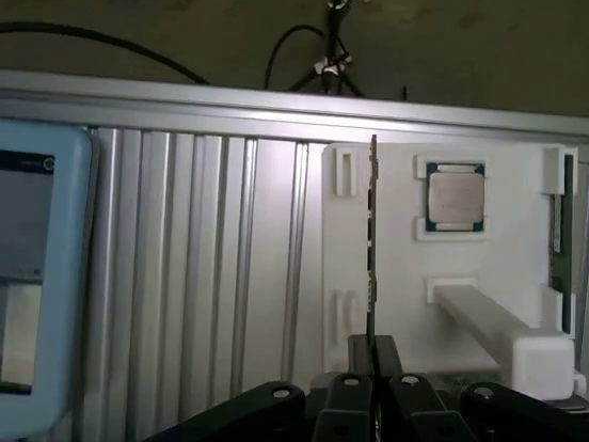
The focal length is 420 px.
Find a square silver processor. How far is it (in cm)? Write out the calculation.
Location: (456, 185)
Opposite edges: (455, 164), (455, 231)
Size in the image = 231 - 164 = 67 px
True size ~ 5.0 cm
Depth = focal length * true size / size in the image = 420 * 5.0 / 67 = 31.3 cm
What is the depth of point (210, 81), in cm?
115.0
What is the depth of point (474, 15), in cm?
121.3
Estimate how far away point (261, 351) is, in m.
0.330
